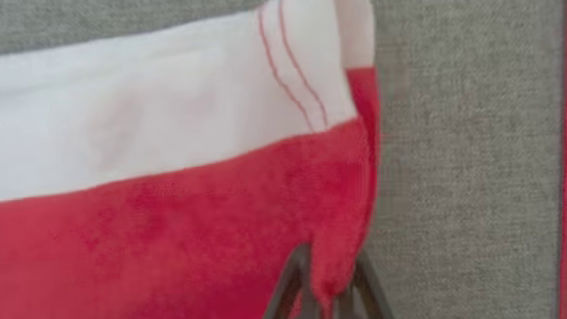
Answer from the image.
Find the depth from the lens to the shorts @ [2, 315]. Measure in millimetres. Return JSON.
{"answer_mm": 123}
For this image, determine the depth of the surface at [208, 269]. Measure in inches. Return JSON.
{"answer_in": 4.4}
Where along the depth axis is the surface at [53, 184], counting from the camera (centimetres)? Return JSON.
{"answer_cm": 12.4}
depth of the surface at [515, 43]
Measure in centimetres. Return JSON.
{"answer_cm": 11.9}
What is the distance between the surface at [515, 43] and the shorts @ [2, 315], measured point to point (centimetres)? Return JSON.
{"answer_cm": 14.0}
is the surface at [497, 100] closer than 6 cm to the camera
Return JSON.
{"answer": false}
